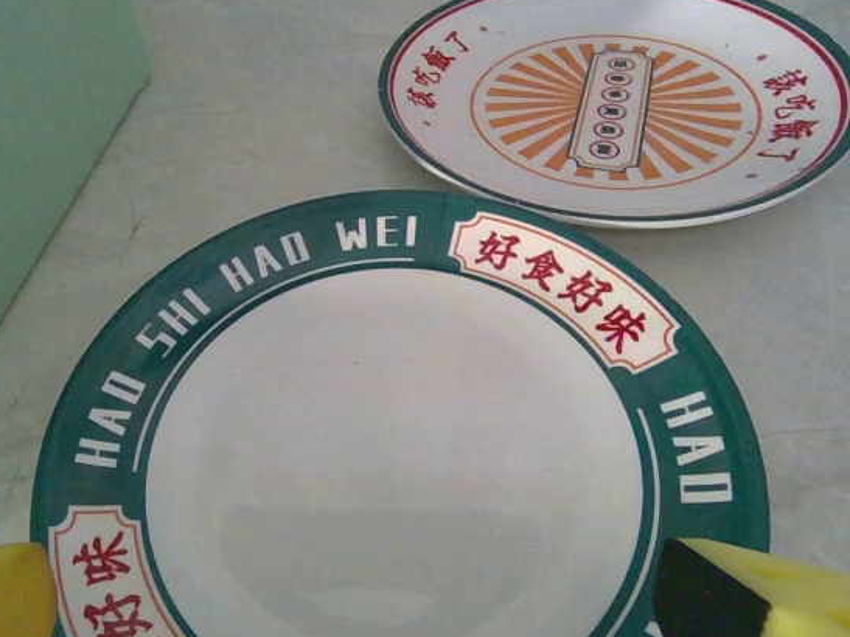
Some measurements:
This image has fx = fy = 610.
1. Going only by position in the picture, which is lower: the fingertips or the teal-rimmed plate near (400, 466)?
The fingertips are lower in the picture.
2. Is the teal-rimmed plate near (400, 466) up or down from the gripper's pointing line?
You'd move down.
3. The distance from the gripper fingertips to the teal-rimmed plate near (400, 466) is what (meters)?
Distance is 0.079 m.
